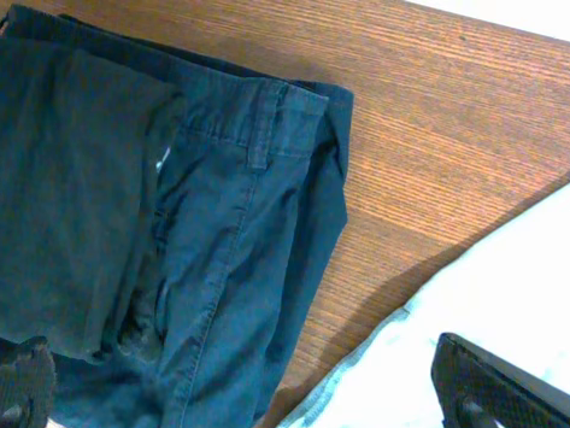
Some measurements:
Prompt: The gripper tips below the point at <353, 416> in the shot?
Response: No.

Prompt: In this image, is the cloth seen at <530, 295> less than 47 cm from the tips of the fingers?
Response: Yes.

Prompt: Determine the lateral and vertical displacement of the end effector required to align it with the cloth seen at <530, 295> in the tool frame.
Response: Right 17.4 cm, down 7.5 cm.

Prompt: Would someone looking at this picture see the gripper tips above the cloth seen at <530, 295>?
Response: No.

